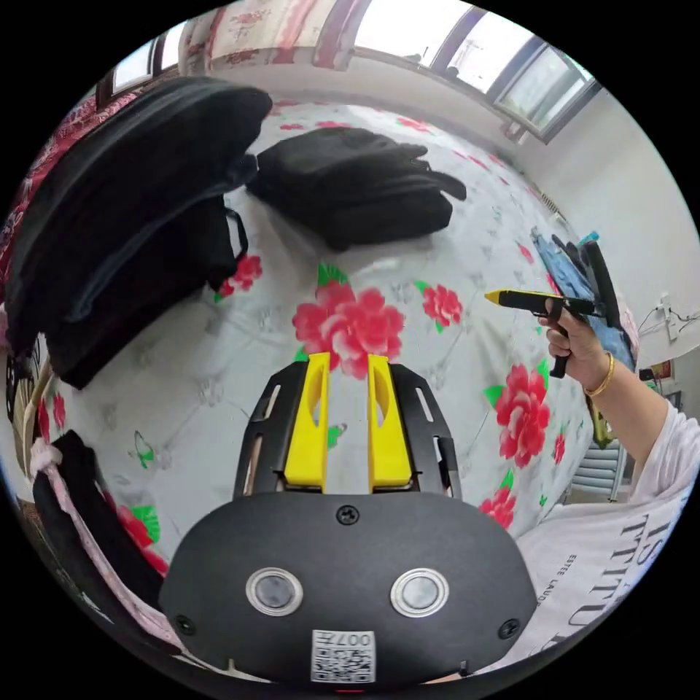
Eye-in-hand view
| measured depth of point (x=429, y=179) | 0.190 m |
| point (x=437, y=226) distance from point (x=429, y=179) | 0.077 m |
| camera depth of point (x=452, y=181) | 0.211 m |
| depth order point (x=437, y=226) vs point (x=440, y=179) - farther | point (x=437, y=226) |
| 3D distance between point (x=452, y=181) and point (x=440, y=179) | 0.030 m |
